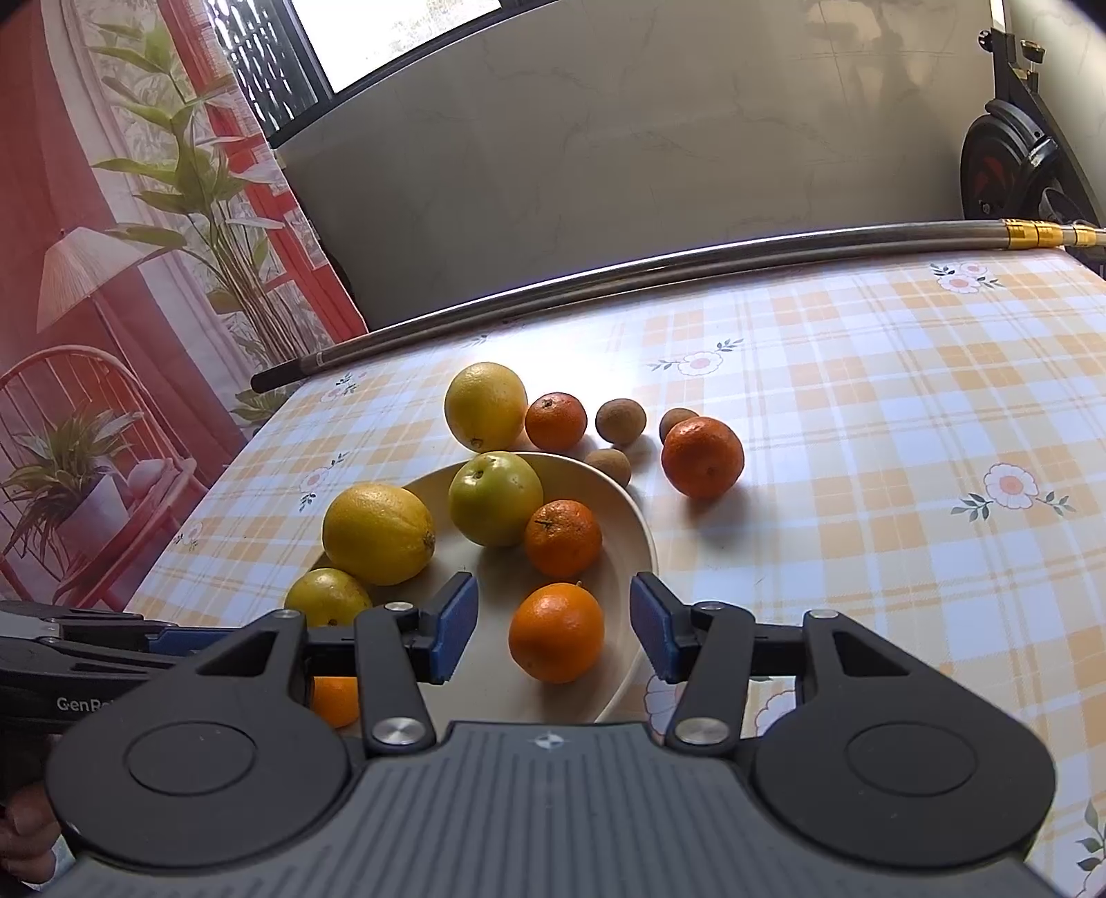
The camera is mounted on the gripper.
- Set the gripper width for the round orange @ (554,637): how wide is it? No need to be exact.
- 4 centimeters.
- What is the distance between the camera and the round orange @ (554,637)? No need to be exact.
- 17 centimeters.
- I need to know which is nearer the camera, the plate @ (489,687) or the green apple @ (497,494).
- The plate.
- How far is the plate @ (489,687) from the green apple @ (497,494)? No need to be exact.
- 9 centimeters.
